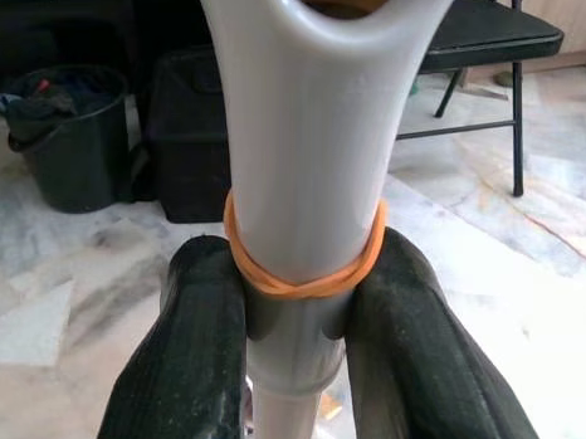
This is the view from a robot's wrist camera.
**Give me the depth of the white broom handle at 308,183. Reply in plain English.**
About 6.4cm from the camera.

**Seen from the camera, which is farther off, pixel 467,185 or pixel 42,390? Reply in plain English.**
Pixel 467,185 lies farther out.

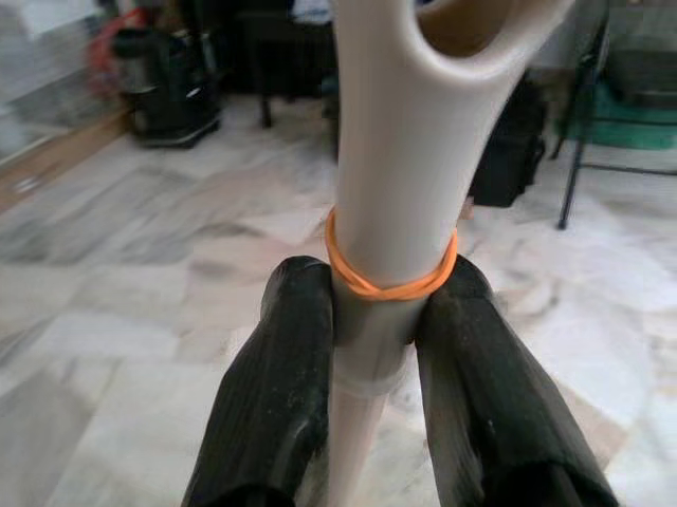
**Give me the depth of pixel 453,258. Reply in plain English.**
About 8.1cm from the camera.

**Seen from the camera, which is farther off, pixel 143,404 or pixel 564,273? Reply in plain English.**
Pixel 564,273 lies farther out.

